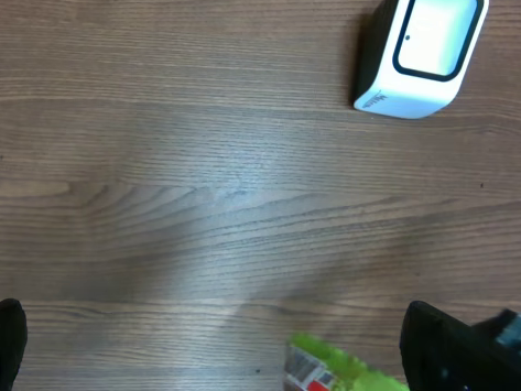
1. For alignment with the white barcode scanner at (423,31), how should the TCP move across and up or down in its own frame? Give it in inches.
It's 8.1 inches to the right and 2.5 inches up in the gripper's frame.
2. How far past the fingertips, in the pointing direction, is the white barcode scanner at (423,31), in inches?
I'd say 11.9 inches.
